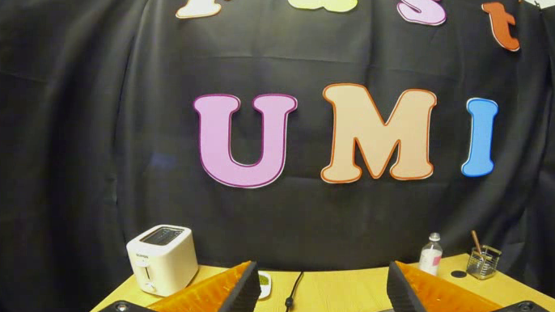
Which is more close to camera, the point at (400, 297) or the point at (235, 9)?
the point at (400, 297)
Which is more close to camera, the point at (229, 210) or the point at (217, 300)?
the point at (217, 300)
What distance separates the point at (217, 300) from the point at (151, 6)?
112.8 centimetres
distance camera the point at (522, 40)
56.5 centimetres
